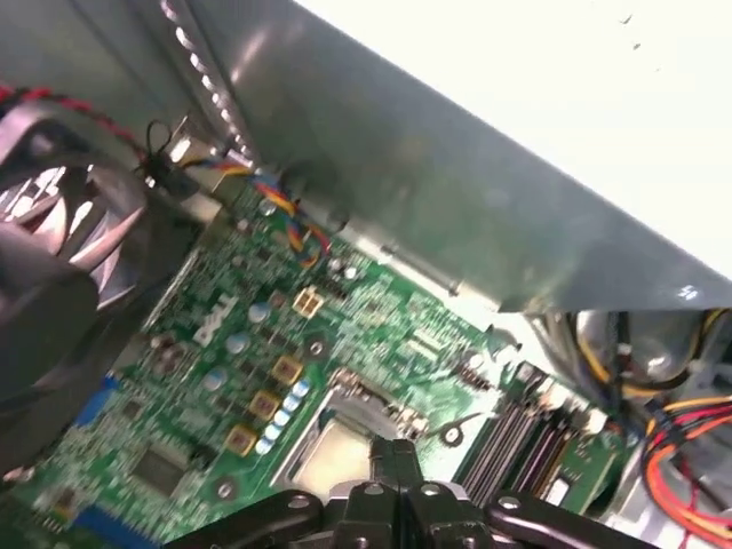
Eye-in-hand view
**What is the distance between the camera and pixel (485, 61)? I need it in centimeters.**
Its depth is about 7.7 centimeters.

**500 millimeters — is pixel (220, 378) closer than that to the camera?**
Yep

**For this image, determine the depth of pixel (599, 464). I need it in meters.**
It's about 0.178 meters away.

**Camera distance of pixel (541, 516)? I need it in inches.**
3.9 inches from the camera.

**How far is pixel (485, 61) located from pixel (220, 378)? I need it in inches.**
Looks like 6.9 inches.

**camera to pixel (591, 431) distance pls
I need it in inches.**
It's 7.7 inches away.

